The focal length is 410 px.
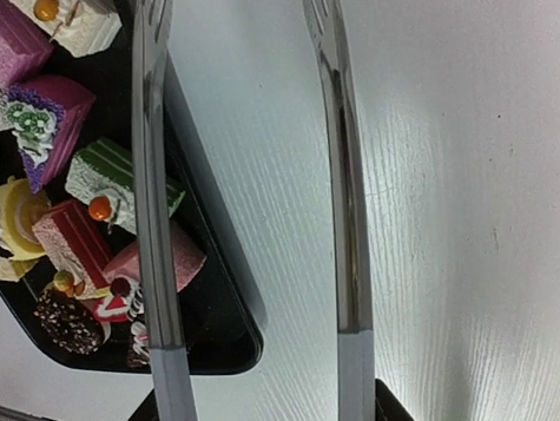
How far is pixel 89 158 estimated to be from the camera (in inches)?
8.28

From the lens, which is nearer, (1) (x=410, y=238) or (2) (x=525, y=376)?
(1) (x=410, y=238)

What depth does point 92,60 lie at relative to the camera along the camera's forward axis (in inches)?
8.33

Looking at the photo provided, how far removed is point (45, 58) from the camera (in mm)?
208

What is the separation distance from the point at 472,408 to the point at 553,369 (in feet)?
0.259

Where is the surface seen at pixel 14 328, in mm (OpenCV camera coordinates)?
(-295, 135, 374)

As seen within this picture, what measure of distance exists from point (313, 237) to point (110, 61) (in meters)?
0.160

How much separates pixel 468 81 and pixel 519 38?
0.036m

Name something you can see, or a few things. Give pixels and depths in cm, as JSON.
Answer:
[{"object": "tray", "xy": [229, 352], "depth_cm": 29.4}]

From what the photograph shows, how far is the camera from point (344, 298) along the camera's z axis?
0.299ft

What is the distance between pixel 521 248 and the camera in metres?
0.220

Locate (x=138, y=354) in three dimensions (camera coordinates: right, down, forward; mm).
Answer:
(-107, 110, 283)

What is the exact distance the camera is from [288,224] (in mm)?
242

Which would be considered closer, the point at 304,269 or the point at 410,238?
the point at 410,238

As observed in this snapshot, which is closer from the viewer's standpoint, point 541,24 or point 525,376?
point 541,24

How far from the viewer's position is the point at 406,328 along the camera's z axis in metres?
0.266

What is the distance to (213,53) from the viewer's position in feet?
0.655

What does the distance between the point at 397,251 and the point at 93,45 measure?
209 millimetres
